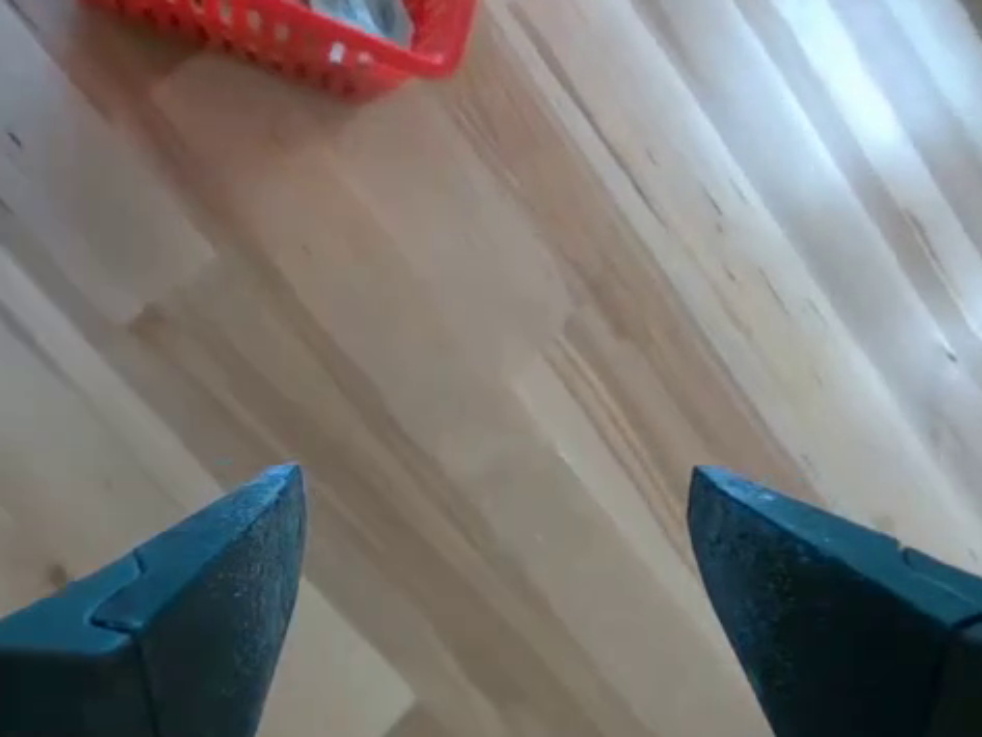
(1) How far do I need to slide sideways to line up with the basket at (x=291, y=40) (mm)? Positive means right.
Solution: -50
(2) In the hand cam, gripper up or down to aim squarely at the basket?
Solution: up
